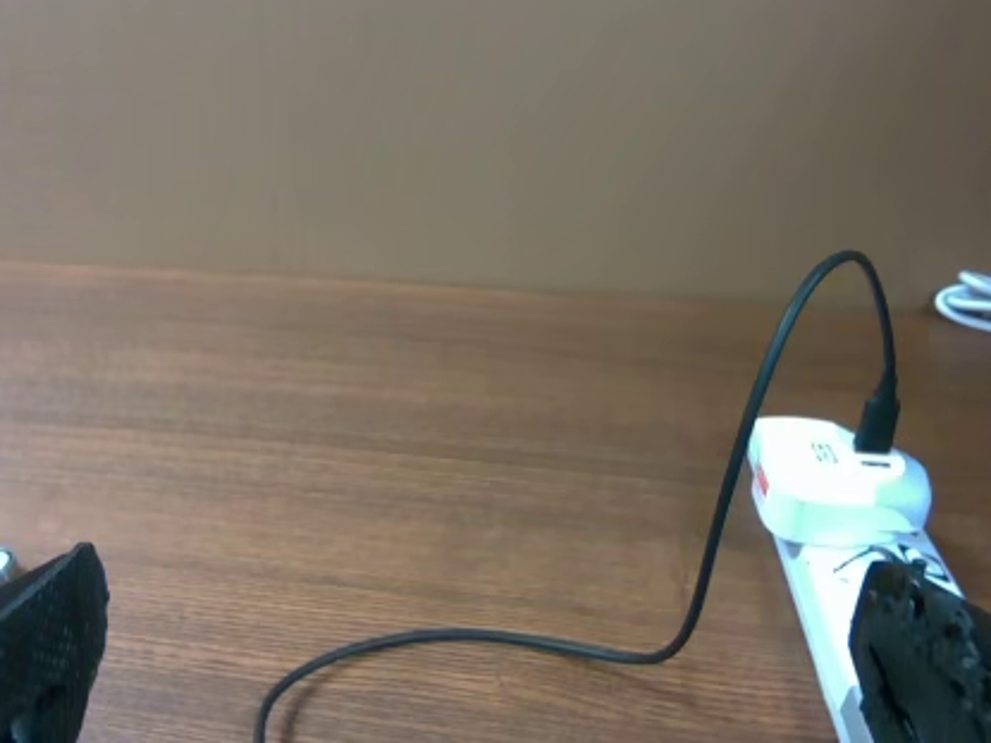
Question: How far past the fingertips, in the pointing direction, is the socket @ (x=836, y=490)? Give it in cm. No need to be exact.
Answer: 20 cm.

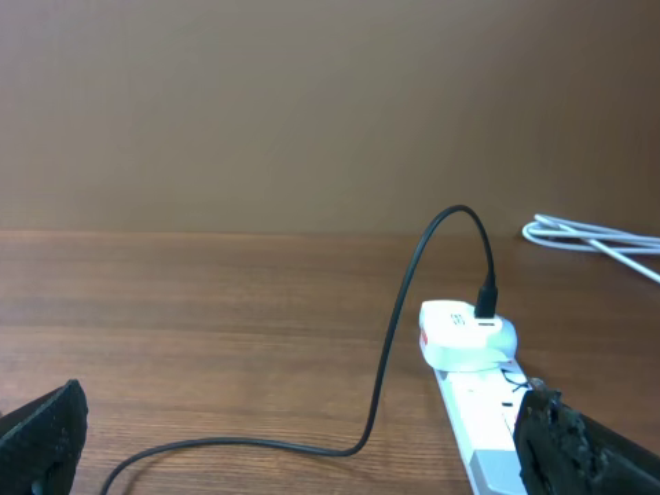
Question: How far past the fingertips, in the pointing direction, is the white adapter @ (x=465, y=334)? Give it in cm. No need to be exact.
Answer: 21 cm.

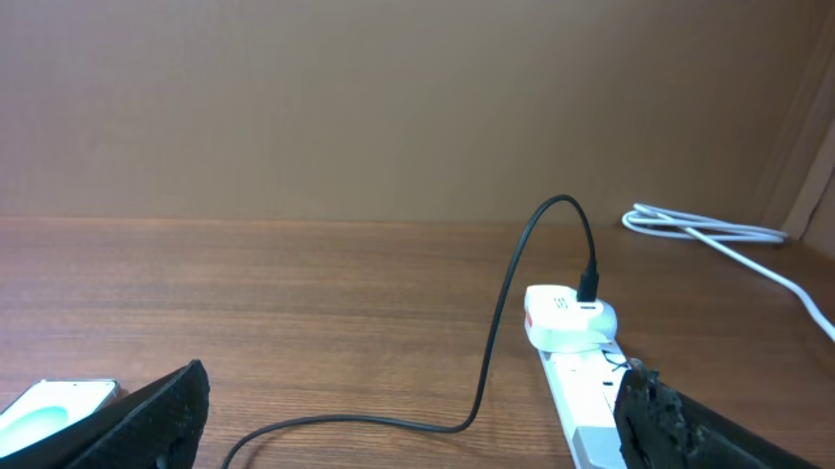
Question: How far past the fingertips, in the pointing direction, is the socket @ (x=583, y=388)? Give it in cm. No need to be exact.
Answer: 16 cm.

